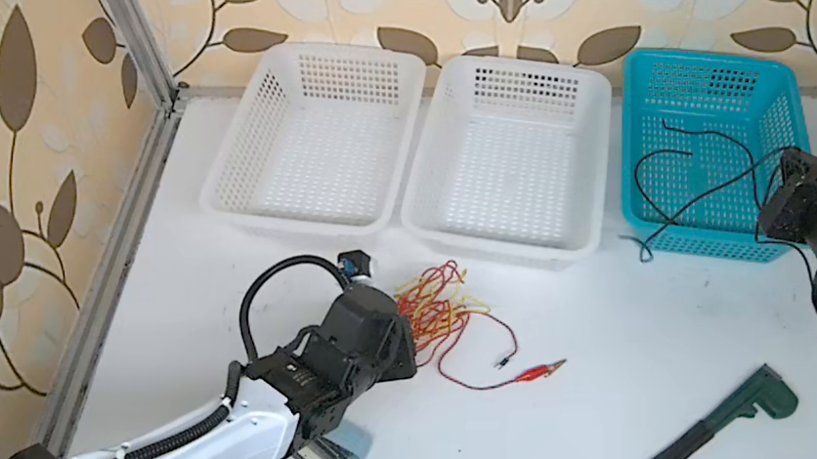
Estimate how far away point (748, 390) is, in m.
0.889
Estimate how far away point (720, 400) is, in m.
0.888
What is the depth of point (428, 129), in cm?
104.2
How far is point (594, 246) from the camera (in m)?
0.914
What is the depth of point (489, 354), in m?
0.931
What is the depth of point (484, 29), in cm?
115.7
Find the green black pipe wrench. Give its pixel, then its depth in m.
(766, 388), 0.884 m
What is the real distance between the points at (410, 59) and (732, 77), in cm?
51.1
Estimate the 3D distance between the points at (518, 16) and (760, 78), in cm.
39.5
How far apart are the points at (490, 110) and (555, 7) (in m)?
0.193
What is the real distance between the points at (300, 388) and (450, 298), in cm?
29.2
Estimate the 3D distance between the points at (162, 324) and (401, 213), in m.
0.363
